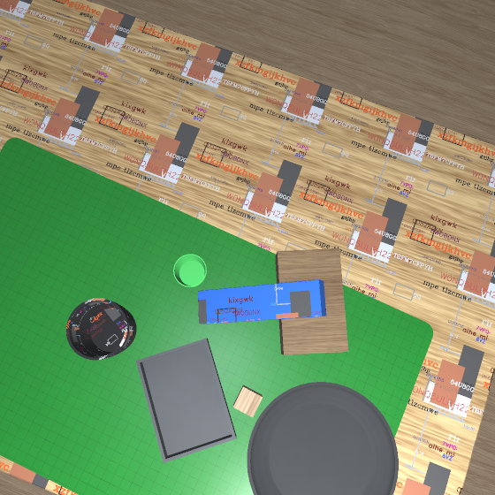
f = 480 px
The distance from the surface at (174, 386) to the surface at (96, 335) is 5.1 inches.
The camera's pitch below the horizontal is 79°.
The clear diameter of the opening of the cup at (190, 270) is 1.7 inches.
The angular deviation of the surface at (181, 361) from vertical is 90°.
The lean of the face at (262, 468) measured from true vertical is 66°.
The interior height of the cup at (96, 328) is 2.8 inches.
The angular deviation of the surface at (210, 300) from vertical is 66°.
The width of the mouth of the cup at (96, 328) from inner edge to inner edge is 2.7 inches.
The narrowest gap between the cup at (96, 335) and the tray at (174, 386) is 0.8 inches.
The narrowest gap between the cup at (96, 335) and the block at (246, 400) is 6.3 inches.
